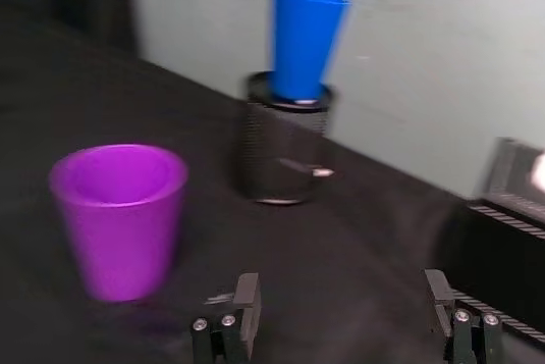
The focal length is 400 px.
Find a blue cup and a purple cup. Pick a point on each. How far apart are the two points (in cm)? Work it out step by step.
Blue cup: at (307, 15), depth ≈ 29.5 cm
Purple cup: at (119, 193), depth ≈ 25.0 cm
Difference in the image plane ≈ 17.2 cm
Depth difference = 29.5 - 25.0 = 4.5 cm
Straight-line distance = √(difference in the image plane² + depth difference²) = √(17.2² + 4.5²) = 17.8 cm
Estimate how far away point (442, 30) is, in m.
0.638
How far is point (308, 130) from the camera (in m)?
0.330
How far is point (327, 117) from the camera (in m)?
0.341
